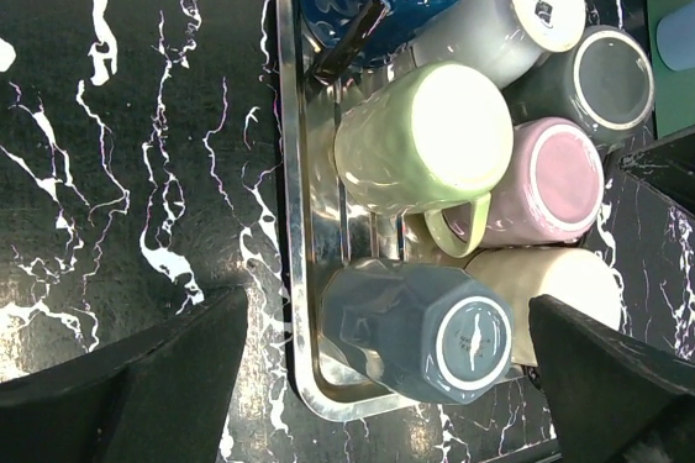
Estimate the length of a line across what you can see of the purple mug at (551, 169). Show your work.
Physical size ~ 8.4 cm
Edges: (537, 243), (562, 118)
Size in pixels = sqrt((562 - 537)**2 + (243 - 118)**2) = 127 px
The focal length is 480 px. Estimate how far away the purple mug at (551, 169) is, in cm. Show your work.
Depth = focal length * physical size / size in pixels = 480 * 8.4 / 127 = 31.7 cm
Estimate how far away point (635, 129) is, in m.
0.34
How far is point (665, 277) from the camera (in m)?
0.51
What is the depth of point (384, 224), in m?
0.34
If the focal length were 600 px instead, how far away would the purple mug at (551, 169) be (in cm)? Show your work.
Depth = focal length * physical size / size in pixels = 600 * 8.4 / 127 = 39.7 cm
